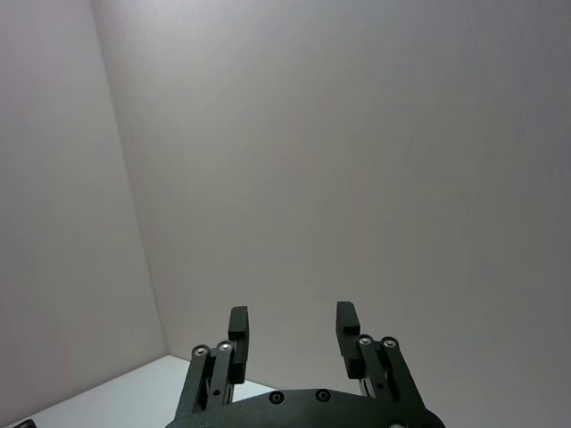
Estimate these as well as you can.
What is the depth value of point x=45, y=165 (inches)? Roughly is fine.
That's 26 inches.
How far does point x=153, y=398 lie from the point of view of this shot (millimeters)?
It's 633 millimeters away.
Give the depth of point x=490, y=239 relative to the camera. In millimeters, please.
About 313 millimeters.
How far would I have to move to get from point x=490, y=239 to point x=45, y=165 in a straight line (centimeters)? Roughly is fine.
That's roughly 74 centimeters.
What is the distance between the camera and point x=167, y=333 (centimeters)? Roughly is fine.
It's roughly 85 centimeters from the lens.
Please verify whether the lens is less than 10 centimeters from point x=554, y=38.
no
